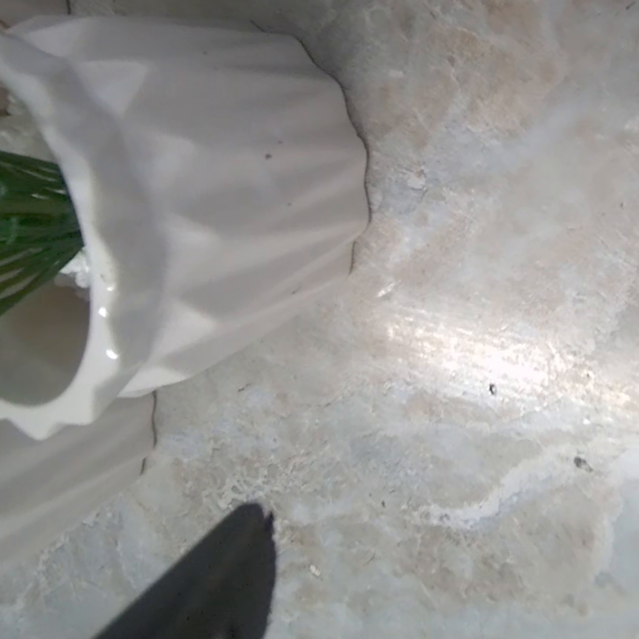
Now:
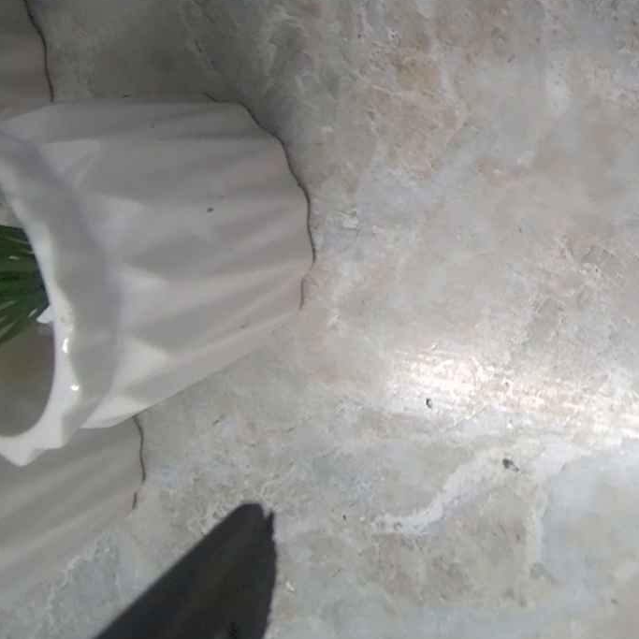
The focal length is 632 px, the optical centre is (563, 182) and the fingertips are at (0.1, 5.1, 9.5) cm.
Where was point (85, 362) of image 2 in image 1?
[124, 327]
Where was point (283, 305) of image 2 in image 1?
[333, 269]
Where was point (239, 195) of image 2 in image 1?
[301, 141]
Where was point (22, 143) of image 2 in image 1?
[56, 59]
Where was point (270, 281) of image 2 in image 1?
[326, 242]
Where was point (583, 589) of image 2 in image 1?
out of view
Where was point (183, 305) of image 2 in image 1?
[234, 266]
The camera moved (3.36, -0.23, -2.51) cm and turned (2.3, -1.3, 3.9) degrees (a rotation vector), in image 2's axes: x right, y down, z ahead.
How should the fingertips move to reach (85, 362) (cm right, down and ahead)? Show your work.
In image 1: (124, 327)
Lens distortion: small
Corrected for the turn = (124, 327) rotated by (-2.3, 1.3, -3.9) degrees = (152, 381)
Disparity in x = 152 - 85 = 67 px
Pixels from centre = 152 - 563 = -411 px
Depth = (focal length * move right - pixels from centre * move ahead) / disparity = (632 * 3.36 - (-411) * (-2.51)) / 67 = (2123.52 - 1031.61) / 67 = 1091.91 / 67 = 16.3 cm
Right of the camera: about -12.3 cm
Down from the camera: about 4.3 cm
From the fingertips = (right, down, depth) - fingertips = (-12.3, 4.3, 16.3) - (0.1, 5.1, 9.5) = (-12.4, -0.8, 6.8) cm
Is that point where the fingertips would close? no
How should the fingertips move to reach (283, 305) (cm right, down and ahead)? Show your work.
In image 1: (333, 269)
Lens distortion: small
Corrected for the turn = (333, 269) rotated by (-2.3, 1.3, -3.9) degrees = (355, 309)
Disparity in x = 355 - 283 = 72 px
Pixels from centre = 355 - 563 = -208 px
Depth = (focal length * move right - pixels from centre * move ahead) / disparity = (632 * 3.36 - (-208) * (-2.51)) / 72 = (2123.52 - 522.08) / 72 = 1601.44 / 72 = 22.2 cm
Right of the camera: about -9.8 cm
Down from the camera: about 4.0 cm
From the fingertips = (right, down, depth) - fingertips = (-9.8, 4.0, 22.2) - (0.1, 5.1, 9.5) = (-9.9, -1.1, 12.7) cm
Is that point where the fingertips would close? no
